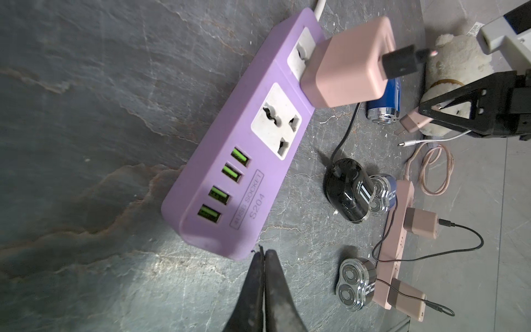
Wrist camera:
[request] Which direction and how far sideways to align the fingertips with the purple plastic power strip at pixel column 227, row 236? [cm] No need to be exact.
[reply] Left by 2 cm.
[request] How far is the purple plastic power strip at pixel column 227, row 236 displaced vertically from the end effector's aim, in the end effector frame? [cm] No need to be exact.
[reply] Up by 1 cm.
